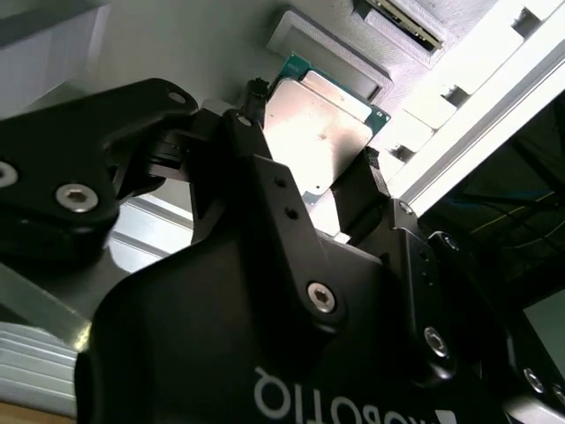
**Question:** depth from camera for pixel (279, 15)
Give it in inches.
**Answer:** Somewhere near 6 inches.

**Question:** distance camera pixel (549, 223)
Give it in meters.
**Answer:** Roughly 1.29 meters from the viewpoint.

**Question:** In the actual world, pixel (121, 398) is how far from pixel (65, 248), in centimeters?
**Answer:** Straight line: 3 centimeters.

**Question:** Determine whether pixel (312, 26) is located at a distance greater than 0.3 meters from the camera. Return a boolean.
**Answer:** False

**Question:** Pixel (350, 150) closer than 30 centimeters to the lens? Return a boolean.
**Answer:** True

